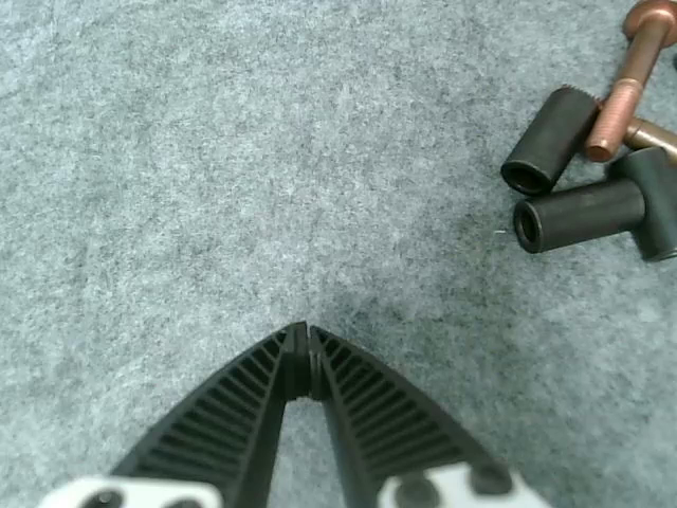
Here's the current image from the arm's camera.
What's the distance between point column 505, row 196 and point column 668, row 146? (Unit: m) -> Roughly 0.054 m in a straight line.
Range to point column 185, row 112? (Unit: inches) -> About 7.2 in.
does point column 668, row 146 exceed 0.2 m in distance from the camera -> nope
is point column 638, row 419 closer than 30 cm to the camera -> yep
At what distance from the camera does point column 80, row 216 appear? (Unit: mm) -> About 172 mm from the camera.
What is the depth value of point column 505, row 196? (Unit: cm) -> Point column 505, row 196 sits about 16.7 cm away.
